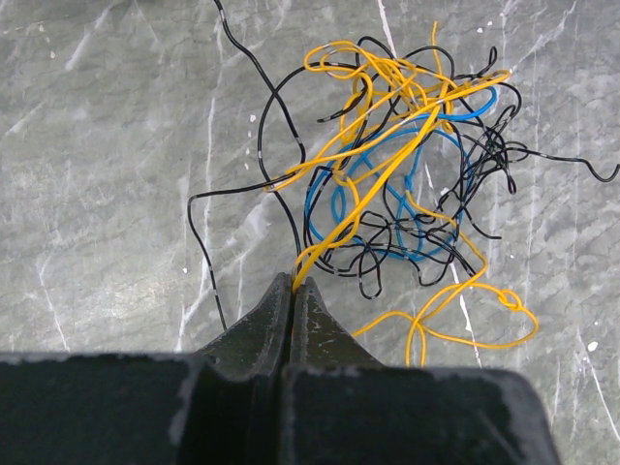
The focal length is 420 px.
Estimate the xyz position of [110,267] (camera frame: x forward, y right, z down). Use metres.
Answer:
(0.218, -0.103, 0.018)

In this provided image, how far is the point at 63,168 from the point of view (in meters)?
0.220

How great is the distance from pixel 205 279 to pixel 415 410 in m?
0.207

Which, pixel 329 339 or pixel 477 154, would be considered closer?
pixel 329 339

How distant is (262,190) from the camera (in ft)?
0.790

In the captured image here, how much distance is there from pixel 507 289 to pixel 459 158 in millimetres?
89

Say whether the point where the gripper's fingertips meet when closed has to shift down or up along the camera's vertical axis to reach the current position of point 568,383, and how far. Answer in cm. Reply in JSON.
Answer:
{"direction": "down", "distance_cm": 7.9}

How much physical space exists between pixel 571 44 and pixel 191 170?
0.288 metres

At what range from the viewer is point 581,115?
296 mm

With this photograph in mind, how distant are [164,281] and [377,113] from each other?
0.160 meters

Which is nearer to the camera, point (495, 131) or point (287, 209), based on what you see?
point (287, 209)

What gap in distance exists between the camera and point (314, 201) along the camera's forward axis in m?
0.243

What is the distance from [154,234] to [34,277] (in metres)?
0.061

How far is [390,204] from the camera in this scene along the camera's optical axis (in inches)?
10.04

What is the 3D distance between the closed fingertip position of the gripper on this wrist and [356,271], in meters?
0.101

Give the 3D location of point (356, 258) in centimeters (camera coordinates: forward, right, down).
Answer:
(24.6, 2.8, 1.5)

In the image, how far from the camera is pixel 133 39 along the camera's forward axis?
0.237 metres

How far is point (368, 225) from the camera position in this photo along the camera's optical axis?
24.9cm

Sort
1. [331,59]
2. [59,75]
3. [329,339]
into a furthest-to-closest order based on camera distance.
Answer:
[331,59] → [59,75] → [329,339]

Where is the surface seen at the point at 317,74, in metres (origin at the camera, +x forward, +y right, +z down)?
(0.258, 0.005, -0.098)

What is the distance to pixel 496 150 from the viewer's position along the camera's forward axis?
0.276 meters

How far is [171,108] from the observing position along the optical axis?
0.775 feet

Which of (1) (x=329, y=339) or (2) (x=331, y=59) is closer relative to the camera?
(1) (x=329, y=339)

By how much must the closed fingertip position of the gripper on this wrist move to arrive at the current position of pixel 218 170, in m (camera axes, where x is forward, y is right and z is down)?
(0.088, -0.047, -0.054)

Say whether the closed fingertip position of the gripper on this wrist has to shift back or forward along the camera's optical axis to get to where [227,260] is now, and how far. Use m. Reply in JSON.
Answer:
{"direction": "forward", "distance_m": 0.082}

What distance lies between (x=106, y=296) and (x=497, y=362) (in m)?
0.230

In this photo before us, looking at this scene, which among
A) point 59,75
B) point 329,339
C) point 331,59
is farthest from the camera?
point 331,59
